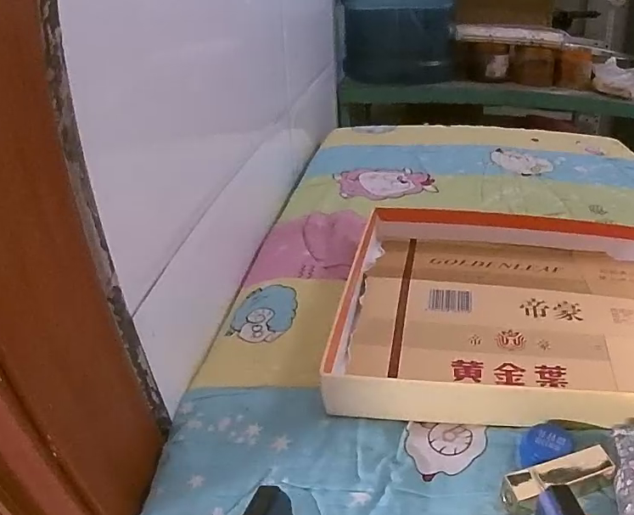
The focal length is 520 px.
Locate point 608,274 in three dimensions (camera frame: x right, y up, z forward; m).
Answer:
(0.252, -0.007, 0.404)

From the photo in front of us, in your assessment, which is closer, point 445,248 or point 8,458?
point 8,458

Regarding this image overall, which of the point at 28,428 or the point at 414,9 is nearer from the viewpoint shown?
the point at 28,428

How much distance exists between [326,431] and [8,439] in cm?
17.8

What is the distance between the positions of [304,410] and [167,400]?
0.089 meters

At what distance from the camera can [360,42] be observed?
44.73 inches

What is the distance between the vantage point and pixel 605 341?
32.7cm

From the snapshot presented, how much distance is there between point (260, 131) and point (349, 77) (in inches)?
28.19

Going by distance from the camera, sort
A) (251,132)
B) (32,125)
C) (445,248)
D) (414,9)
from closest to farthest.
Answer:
(32,125)
(445,248)
(251,132)
(414,9)

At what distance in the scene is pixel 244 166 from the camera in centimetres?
48.5

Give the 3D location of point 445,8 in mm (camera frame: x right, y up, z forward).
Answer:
(262, 585, 1082)

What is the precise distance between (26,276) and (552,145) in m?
0.750

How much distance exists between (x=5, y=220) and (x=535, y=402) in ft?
0.912

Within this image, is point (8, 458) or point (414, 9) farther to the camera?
point (414, 9)

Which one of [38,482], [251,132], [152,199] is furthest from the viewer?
[251,132]

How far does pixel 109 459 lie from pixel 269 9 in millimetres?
490

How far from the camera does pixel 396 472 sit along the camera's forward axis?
0.258 meters

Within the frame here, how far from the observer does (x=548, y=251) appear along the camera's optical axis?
0.444 meters

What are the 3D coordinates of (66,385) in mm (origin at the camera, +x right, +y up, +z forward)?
(-122, -54, 223)

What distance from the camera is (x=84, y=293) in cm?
24.0

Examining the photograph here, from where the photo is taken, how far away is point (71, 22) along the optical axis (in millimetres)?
211

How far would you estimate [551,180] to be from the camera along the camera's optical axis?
0.611 m

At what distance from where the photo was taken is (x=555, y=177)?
0.617 m
